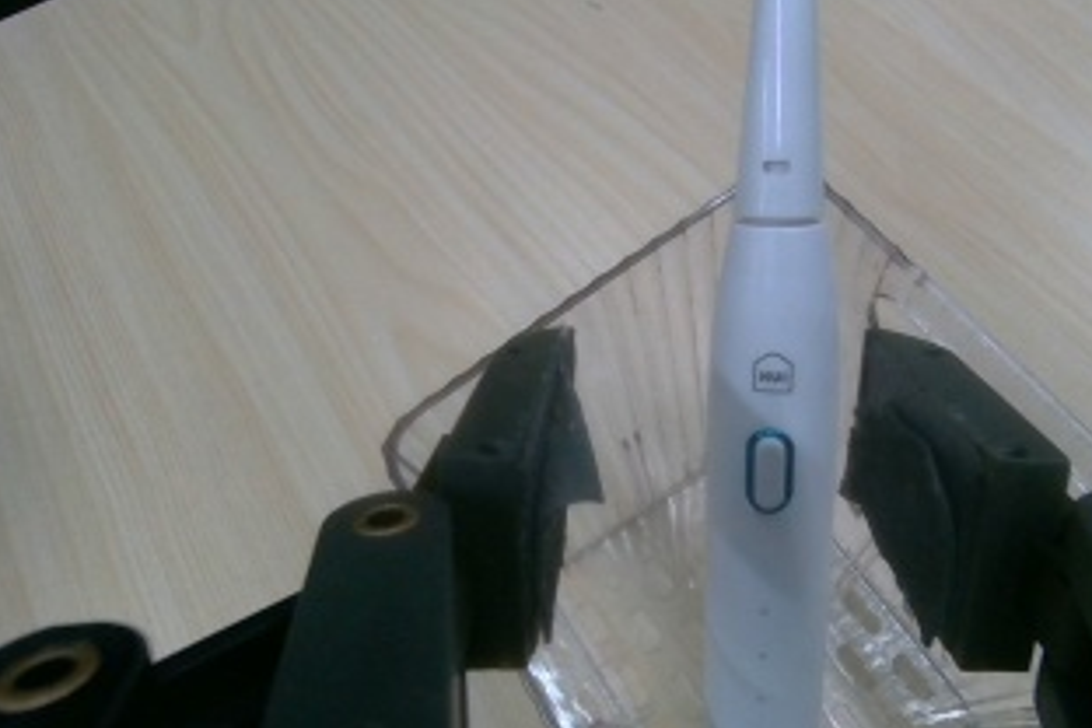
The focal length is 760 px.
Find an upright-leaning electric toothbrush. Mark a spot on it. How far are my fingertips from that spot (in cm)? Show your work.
Where the fingertips would meet: pixel (706, 380), depth ≈ 11.2 cm
Upright-leaning electric toothbrush: pixel (775, 362), depth ≈ 13.0 cm
Ahead = object depth - fingertip depth = 13.0 - 11.2 = 1.8 cm
Right of the fingertips ≈ 1.3 cm
Down from the fingertips ≈ -0.2 cm
Straight-line distance = √(ahead² + right² + down²) = √(1.8² + 1.3² + (-0.2)²) = 2.2 cm
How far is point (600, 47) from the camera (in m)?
0.328
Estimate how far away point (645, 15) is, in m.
0.336
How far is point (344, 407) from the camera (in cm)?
25.2
